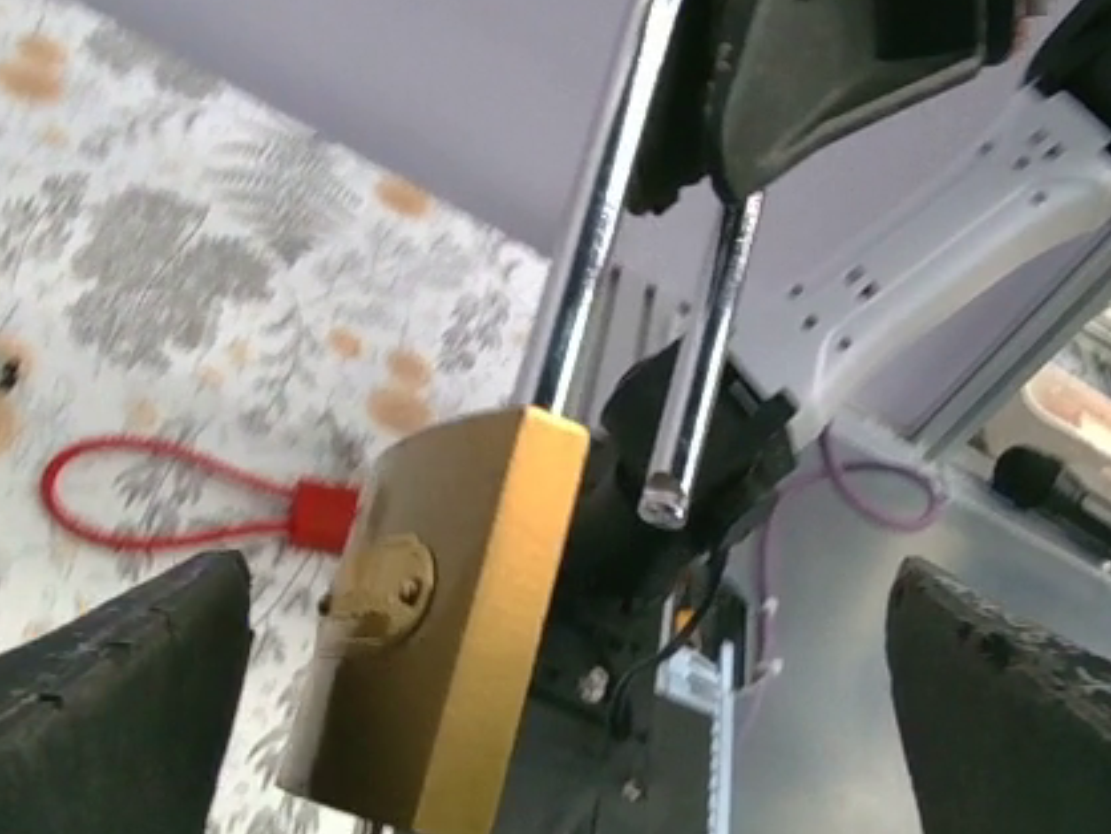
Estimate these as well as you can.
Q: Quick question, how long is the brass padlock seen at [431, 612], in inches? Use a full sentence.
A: The physical length of the brass padlock seen at [431, 612] comes to roughly 1.7 in.
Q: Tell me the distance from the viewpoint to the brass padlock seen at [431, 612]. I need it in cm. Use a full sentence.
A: The estimated depth of the brass padlock seen at [431, 612] from the camera is 11.8 cm.
